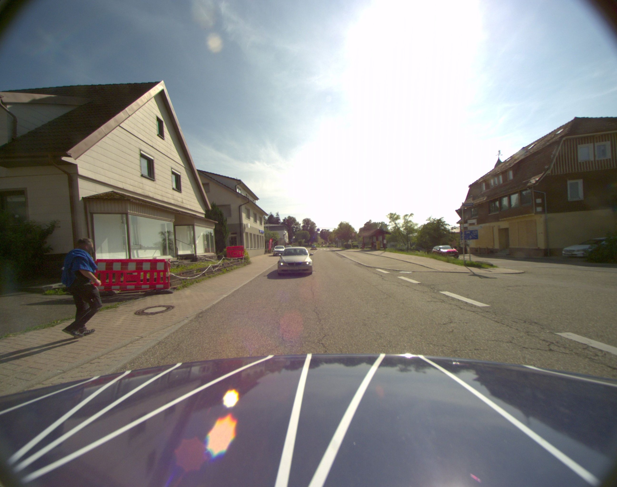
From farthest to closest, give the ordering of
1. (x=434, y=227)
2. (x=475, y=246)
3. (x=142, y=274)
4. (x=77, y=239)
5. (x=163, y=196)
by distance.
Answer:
(x=434, y=227), (x=475, y=246), (x=163, y=196), (x=77, y=239), (x=142, y=274)

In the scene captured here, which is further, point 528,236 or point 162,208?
point 528,236

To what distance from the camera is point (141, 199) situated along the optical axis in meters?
10.6

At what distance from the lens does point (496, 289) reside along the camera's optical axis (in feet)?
24.8

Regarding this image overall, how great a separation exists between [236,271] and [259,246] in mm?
18801

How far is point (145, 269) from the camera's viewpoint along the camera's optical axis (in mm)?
6916

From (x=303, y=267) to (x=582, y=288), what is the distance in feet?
34.1

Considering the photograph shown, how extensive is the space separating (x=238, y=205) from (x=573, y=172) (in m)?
31.3

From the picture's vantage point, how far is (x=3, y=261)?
6927 millimetres

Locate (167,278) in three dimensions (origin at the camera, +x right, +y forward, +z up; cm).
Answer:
(-466, 713, -106)

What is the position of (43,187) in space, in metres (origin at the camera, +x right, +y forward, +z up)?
(-9.22, 7.50, 2.04)

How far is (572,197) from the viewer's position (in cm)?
2177

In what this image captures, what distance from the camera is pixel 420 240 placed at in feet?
183

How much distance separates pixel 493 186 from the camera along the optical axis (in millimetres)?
27683

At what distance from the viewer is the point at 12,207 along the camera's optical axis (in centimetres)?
934

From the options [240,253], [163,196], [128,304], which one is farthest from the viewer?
[240,253]

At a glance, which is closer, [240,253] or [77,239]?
[77,239]

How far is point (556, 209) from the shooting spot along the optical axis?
19.5 metres

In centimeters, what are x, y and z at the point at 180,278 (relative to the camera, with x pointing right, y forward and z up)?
(-532, 893, -134)

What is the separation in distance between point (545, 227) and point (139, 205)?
1194 inches

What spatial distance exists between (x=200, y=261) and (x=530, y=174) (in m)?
30.4

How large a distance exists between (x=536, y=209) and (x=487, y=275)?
623 inches

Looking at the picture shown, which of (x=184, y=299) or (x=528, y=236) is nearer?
(x=184, y=299)
